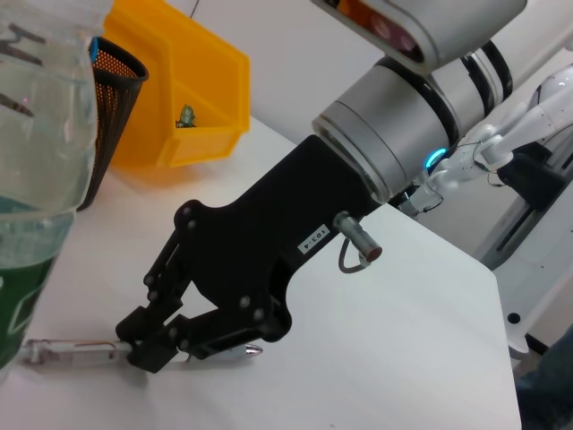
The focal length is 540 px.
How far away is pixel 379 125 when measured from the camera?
0.791 feet

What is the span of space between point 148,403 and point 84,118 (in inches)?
6.19

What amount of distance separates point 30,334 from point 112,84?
0.501 feet

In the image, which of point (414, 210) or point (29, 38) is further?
point (414, 210)

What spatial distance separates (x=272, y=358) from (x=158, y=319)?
0.336 feet

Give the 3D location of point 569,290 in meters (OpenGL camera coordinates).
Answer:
(1.473, -0.374, -2.801)

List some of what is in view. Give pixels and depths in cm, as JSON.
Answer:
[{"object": "pen", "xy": [63, 352], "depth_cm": 26.9}]

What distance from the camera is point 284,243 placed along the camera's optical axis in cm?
24.6

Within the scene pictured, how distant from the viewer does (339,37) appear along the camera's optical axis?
0.839 meters

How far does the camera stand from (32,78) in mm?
157

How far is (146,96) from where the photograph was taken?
436mm

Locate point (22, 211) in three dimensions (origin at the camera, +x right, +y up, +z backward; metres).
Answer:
(-0.079, 0.002, -0.169)

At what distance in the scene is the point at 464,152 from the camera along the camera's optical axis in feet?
6.612

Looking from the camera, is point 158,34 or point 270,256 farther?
point 158,34

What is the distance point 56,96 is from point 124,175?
312 millimetres

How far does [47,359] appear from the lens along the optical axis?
263 mm

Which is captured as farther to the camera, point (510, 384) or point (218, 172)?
point (218, 172)

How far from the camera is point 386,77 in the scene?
0.808 feet
